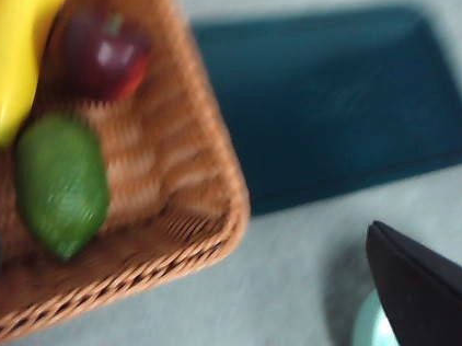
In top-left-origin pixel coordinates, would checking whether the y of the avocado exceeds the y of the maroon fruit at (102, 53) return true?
yes
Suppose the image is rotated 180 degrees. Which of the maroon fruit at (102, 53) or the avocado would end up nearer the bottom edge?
the maroon fruit
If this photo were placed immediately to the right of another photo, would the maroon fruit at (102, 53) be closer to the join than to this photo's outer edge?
yes
